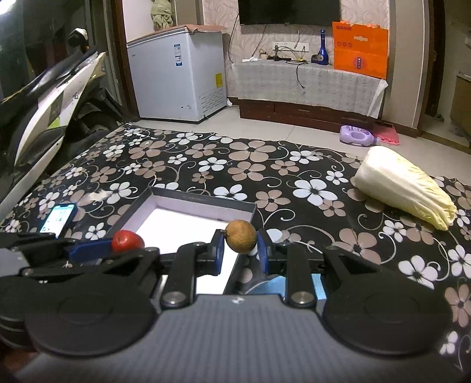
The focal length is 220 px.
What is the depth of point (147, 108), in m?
2.031
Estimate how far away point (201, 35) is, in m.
1.541
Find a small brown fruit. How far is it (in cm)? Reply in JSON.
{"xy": [241, 234], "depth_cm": 13.1}
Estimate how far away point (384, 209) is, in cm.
30.2
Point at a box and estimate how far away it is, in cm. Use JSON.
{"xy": [360, 47], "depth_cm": 112.8}
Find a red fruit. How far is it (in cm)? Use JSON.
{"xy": [125, 239], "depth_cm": 16.9}
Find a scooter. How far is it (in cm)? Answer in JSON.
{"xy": [69, 87], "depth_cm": 78.1}
